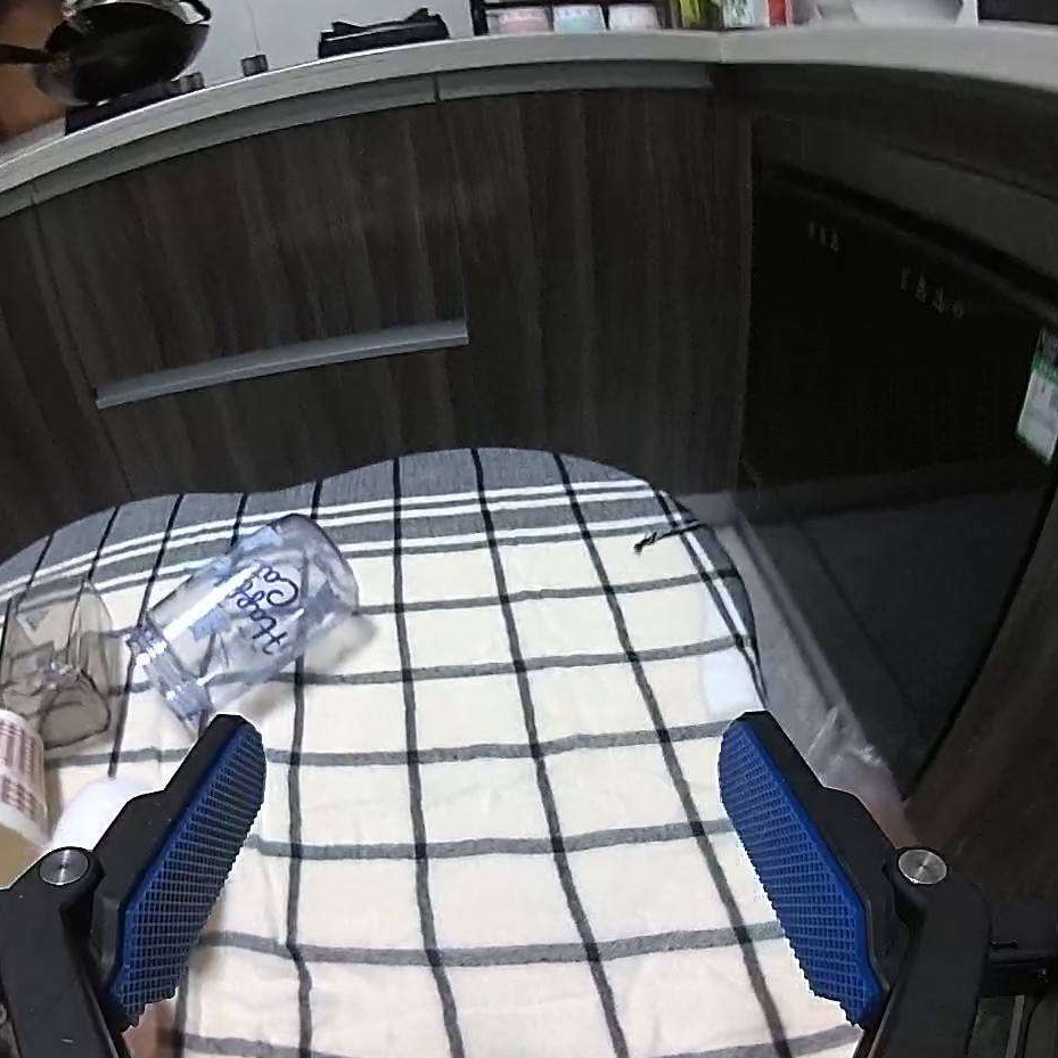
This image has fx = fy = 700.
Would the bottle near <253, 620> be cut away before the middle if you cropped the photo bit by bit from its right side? no
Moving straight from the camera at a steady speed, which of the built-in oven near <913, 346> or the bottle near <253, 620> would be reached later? the built-in oven
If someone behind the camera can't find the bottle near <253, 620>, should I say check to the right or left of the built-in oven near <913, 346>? left
